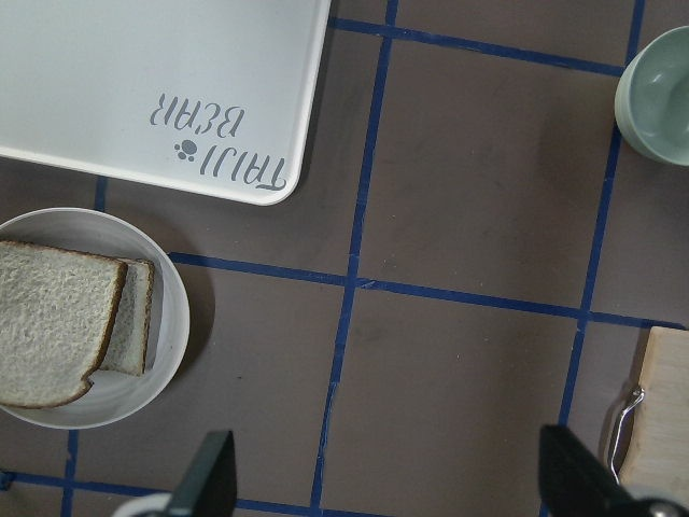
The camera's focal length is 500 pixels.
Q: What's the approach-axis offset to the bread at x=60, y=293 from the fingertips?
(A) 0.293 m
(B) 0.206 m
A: A
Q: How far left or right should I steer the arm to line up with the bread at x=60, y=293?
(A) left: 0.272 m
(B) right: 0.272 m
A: A
